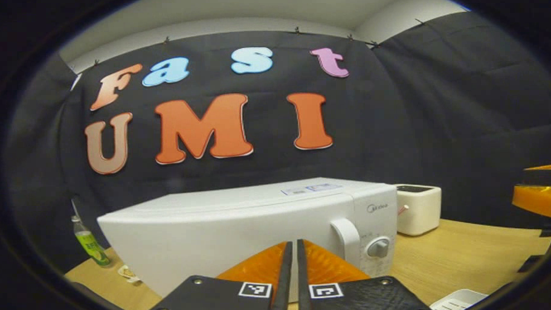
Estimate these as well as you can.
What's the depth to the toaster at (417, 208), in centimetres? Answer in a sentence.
From the look of it, the toaster at (417, 208) is 33.9cm from the camera.

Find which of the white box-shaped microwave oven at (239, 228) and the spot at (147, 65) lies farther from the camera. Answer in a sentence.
Given the white box-shaped microwave oven at (239, 228) and the spot at (147, 65), the farther one from the lens is the spot at (147, 65).

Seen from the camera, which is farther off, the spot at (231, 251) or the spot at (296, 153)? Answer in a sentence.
Depth comparison of the spot at (231, 251) and the spot at (296, 153): the farther is the spot at (296, 153).

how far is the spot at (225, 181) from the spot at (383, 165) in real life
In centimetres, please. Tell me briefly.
Straight-line distance, the spot at (383, 165) to the spot at (225, 181): 56.9cm.

